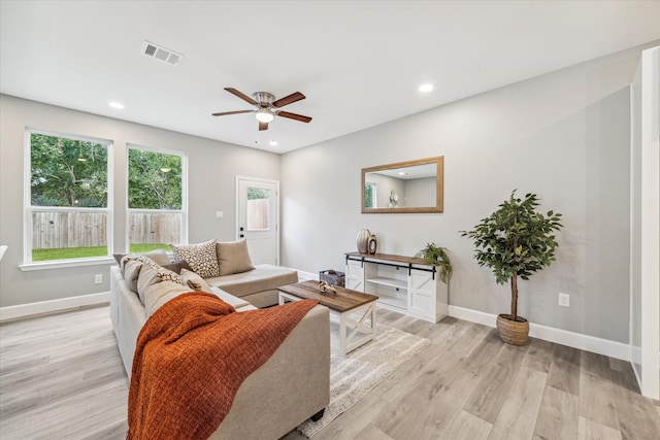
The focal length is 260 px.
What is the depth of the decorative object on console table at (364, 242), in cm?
405.5
